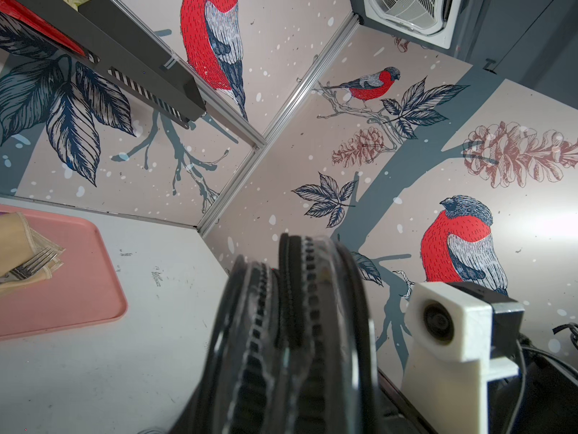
Q1. In the actual world, the spot at (x=243, y=252) is how far from the spot at (x=171, y=80)? Use centimetres. Leave out the unit.
A1. 58.3

Q2. In this picture, how far from the camera is the spot at (x=160, y=303)? Use centimetres. Leave out the unit.
A2. 54.2

Q3. What depth does the camera see the spot at (x=4, y=174) at? Use centimetres. Leave out the unit.
A3. 46.7

Q4. what depth is the spot at (x=478, y=327) at
Use centimetres. Leave out the unit.
A4. 12.6

Q5. Depth to the spot at (x=171, y=80), please. Use centimetres. Leave out the unit.
A5. 54.6

Q6. How far does the spot at (x=182, y=118) lie from the point of view of this shot? Use centimetres. Leave out the unit.
A6. 52.1

Q7. how far is the spot at (x=182, y=118) from the spot at (x=4, y=174) in real life
Use centimetres. Leave out the unit.
A7. 37.9

